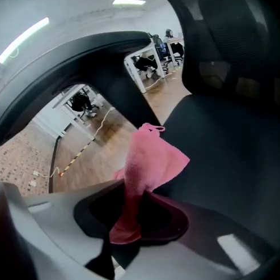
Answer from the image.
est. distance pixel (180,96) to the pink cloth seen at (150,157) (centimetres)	129.9
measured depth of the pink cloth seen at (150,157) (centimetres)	10.1
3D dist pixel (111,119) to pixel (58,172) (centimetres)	137.6
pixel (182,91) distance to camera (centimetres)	112.9
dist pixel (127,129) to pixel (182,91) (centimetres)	99.9
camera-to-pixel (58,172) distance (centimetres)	110.7
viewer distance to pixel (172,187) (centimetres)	10.5
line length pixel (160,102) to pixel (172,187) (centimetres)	122.0
